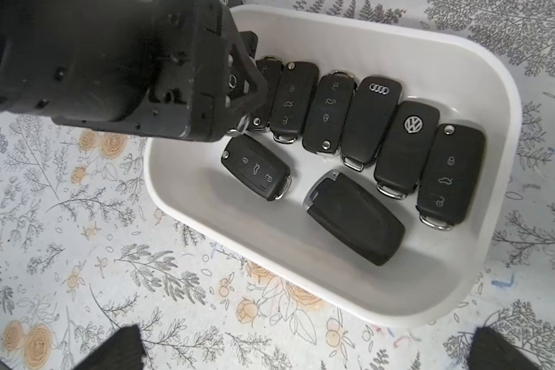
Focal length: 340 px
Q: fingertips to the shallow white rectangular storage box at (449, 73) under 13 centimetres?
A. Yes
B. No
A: B
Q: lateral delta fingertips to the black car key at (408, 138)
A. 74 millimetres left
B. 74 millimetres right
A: B
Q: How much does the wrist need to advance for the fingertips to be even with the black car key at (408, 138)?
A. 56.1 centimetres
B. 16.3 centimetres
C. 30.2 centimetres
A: B
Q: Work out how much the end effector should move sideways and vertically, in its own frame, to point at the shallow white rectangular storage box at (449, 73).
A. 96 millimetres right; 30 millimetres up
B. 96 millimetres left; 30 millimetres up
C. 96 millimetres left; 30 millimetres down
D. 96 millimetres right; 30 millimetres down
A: A
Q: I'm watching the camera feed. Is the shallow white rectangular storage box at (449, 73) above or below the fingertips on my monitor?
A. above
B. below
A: A
